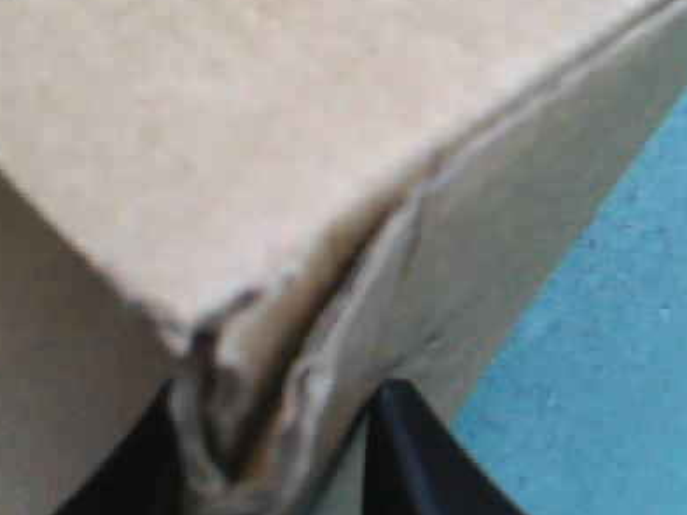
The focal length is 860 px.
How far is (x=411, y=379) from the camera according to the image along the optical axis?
14.0cm

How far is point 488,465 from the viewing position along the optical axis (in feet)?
0.838

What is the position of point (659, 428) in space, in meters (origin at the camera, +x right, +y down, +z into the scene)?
(0.089, 0.048, 0.257)

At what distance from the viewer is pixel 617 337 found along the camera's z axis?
0.873 ft

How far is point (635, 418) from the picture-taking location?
0.847 feet

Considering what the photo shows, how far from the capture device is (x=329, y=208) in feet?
0.270

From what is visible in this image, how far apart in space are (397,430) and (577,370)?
17.2cm

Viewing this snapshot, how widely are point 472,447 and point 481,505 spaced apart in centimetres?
17.3

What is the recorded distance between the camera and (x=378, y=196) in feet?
0.280

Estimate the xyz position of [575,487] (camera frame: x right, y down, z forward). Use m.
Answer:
(0.064, 0.064, 0.252)

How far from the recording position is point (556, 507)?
251mm

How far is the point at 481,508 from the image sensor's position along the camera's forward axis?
0.290 ft

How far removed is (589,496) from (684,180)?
0.103 metres

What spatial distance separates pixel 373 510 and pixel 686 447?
0.575 ft

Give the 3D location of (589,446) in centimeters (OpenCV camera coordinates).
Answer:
(7.0, 5.3, 25.6)

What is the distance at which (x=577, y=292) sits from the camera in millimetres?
271
